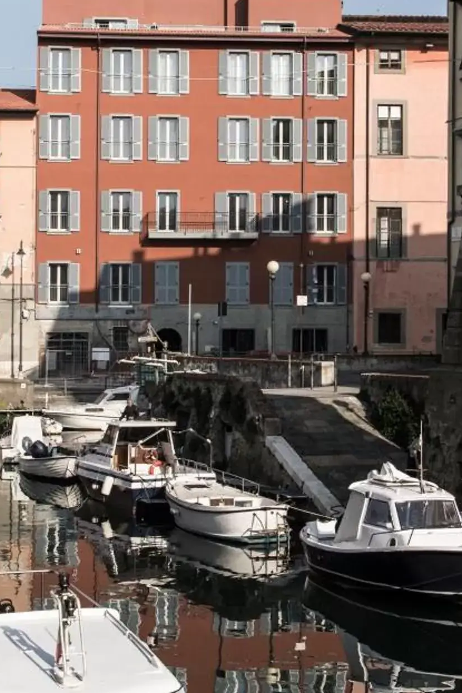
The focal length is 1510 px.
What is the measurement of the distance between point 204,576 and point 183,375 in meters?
18.5

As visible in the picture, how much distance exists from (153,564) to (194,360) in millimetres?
18891

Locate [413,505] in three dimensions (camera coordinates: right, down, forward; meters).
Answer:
(3.31, 2.88, 27.47)

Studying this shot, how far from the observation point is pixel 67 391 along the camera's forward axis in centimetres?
6097

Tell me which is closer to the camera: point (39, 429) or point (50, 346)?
point (39, 429)

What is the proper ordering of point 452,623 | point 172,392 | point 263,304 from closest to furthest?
point 452,623
point 172,392
point 263,304

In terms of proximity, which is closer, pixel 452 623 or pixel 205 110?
pixel 452 623

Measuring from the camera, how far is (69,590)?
14208 mm

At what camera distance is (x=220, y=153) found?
215 ft

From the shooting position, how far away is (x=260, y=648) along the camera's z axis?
25.0 meters

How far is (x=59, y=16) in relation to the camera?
66134mm

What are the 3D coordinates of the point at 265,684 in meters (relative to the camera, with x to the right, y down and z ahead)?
(0.50, 4.90, 22.27)

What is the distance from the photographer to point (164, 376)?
52751mm

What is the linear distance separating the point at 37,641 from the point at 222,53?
176ft

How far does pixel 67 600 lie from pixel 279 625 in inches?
537

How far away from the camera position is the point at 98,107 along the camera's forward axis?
6521 centimetres

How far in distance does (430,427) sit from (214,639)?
8.33 metres

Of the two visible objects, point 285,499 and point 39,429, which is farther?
point 39,429

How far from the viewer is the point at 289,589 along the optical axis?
30471 millimetres

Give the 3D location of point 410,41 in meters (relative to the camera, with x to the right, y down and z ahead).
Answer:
(7.85, -13.35, 65.12)

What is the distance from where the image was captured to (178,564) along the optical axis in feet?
111

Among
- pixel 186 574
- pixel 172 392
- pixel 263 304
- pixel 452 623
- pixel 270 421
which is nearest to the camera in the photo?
pixel 452 623

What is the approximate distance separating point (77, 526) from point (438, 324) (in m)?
26.4
